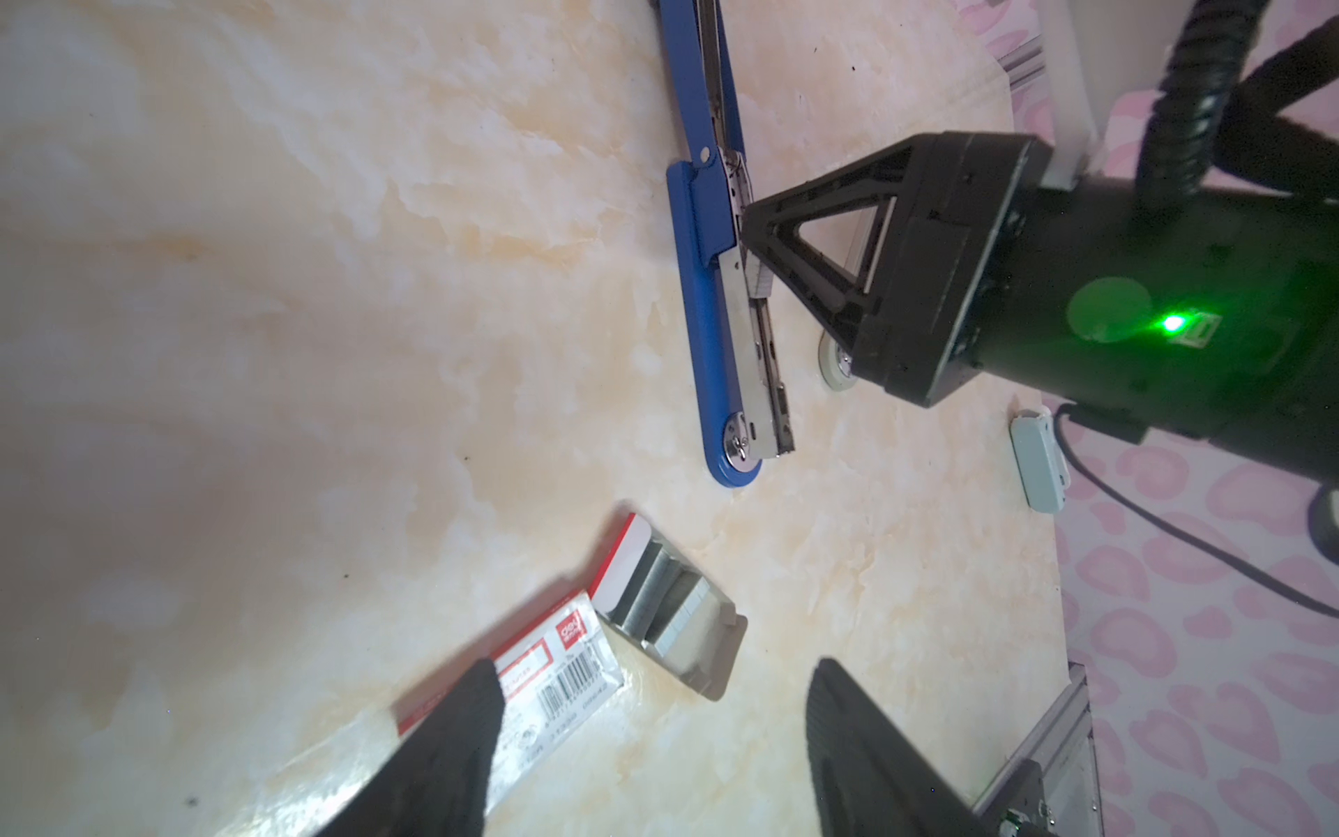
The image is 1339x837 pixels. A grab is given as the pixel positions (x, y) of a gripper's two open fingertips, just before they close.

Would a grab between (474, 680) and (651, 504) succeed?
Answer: Yes

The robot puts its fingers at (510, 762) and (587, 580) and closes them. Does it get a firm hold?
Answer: No

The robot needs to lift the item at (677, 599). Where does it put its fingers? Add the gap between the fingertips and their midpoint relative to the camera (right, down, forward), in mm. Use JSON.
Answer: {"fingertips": [[568, 562], [619, 695]], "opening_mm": 57, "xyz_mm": [-23, 79, 186]}

